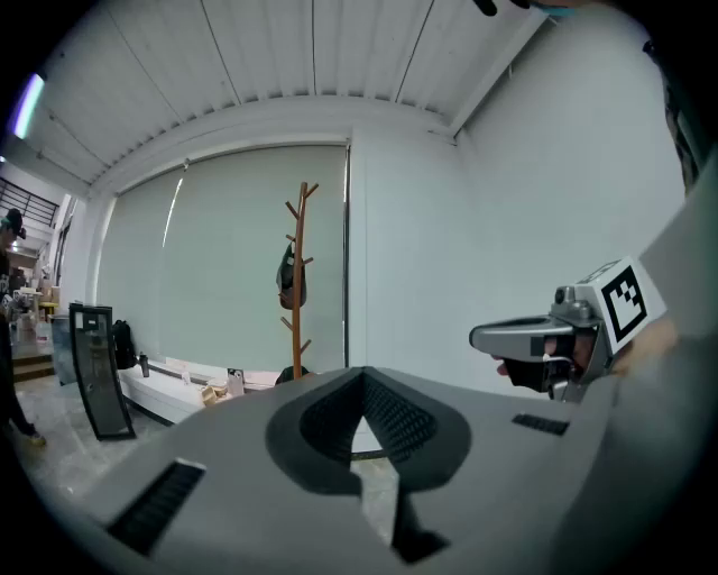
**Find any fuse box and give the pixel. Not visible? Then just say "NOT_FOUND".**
NOT_FOUND

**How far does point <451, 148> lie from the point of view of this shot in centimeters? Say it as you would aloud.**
one hundred twenty-five centimetres

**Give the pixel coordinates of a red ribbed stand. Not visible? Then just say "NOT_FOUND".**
NOT_FOUND

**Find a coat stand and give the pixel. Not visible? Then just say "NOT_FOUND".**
<296, 325>

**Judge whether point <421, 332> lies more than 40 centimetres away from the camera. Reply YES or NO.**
YES

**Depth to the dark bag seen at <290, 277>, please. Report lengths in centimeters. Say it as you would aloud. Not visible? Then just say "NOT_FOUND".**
sixty-nine centimetres

